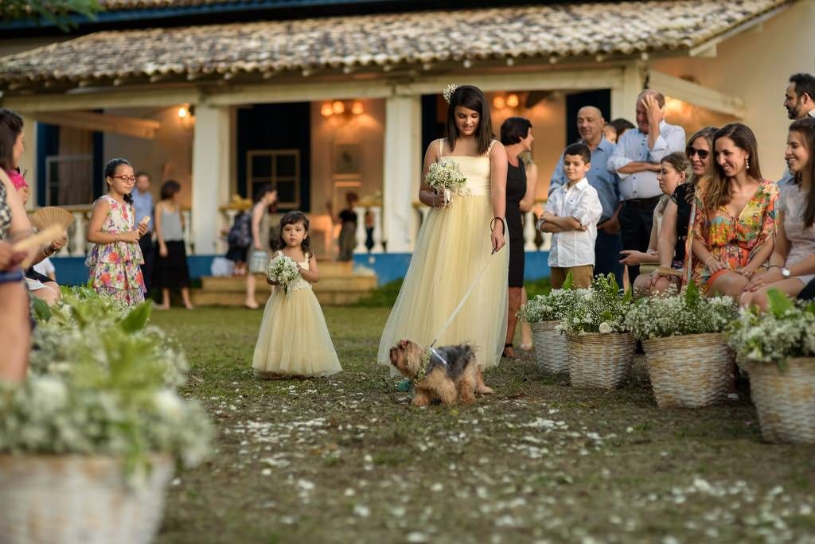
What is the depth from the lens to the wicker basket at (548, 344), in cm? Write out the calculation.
Opposite edges: (548, 321), (552, 374)
Physical size across the view ≈ 39.9 cm
Size in pixels = sqrt((552 - 548)^2 + (374 - 321)^2) = 53 px
Focal length ≈ 1140 px
Depth = focal length * physical size / size in pixels = 1140 * 39.9 / 53 = 858.2 cm
